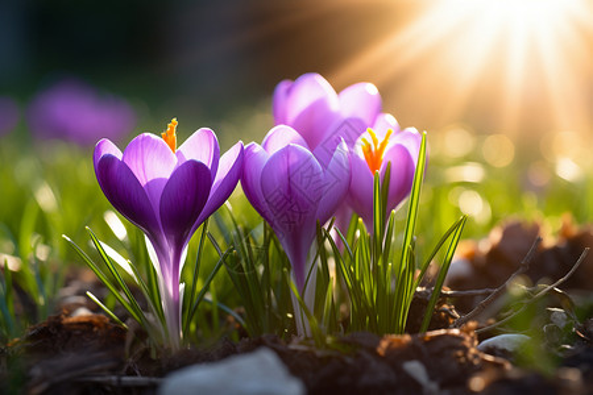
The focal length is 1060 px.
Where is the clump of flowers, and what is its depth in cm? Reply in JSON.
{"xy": [86, 111], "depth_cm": 124.1}
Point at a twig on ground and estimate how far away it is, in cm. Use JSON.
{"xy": [538, 294], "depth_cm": 47.0}
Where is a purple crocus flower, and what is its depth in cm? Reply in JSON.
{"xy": [168, 196], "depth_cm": 44.0}
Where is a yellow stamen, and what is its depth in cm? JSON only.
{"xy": [374, 149], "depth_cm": 46.3}
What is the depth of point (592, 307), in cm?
55.4
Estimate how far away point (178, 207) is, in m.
0.443
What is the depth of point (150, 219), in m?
0.449
